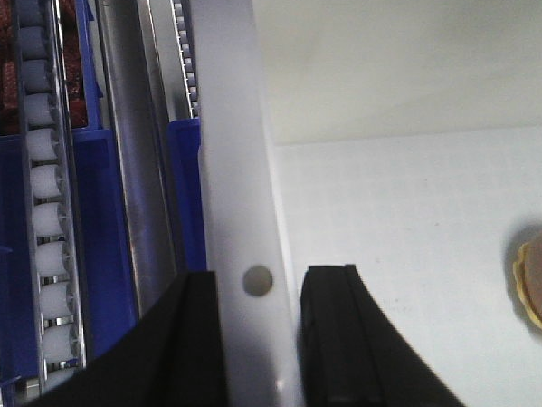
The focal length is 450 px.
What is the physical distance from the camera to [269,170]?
94mm

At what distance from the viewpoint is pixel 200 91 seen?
97 millimetres

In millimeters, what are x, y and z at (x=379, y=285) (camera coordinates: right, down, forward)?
(75, 56, 314)

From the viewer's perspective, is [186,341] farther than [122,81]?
No

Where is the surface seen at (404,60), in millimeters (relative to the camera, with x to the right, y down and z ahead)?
(67, -72, 224)

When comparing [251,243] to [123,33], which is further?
[123,33]

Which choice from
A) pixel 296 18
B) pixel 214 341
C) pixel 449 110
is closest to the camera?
pixel 214 341

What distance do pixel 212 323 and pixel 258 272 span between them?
0.57 inches

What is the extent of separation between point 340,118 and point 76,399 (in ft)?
0.827

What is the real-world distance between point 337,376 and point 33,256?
0.358 m

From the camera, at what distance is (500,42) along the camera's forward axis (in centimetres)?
22.3

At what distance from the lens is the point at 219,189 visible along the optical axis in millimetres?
91

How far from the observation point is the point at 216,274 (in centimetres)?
8.4

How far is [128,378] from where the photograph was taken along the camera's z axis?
71 mm

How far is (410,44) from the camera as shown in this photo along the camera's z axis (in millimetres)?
206

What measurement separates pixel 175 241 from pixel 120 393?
0.307m

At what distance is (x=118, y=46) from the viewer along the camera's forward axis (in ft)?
1.328

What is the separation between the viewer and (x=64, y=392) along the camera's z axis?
0.069 m

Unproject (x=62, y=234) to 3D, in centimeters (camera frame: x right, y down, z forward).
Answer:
(-17.3, 2.5, 37.1)

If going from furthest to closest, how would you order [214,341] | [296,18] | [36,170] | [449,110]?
[36,170] → [449,110] → [296,18] → [214,341]

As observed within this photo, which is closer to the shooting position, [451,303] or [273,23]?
[273,23]

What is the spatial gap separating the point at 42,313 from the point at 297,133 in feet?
0.802

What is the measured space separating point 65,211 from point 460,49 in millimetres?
318
